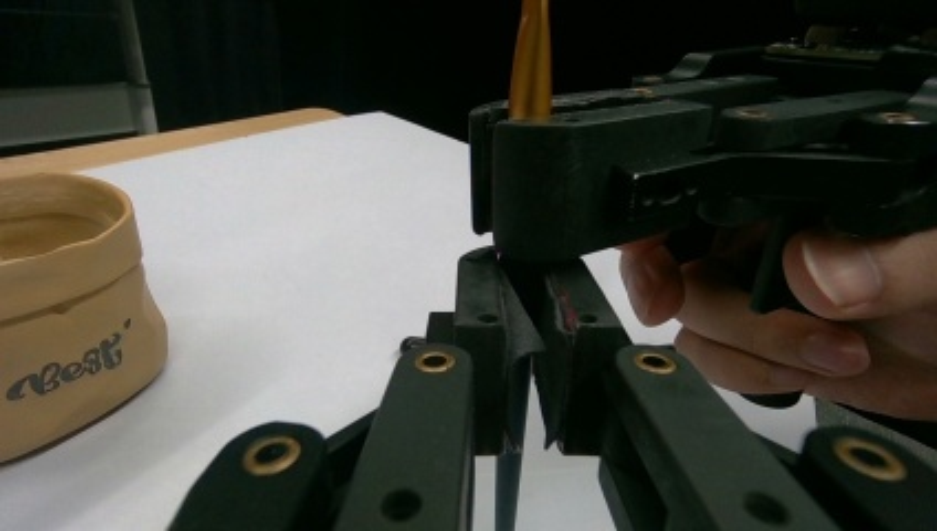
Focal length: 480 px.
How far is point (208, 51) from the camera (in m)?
1.91
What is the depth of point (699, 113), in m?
0.09
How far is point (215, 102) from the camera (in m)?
2.02
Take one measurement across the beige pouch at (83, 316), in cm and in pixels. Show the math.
Physical size ≈ 9.5 cm
Opposite edges: (83, 178), (83, 425)
Apparent size = 425 - 178 = 247 px
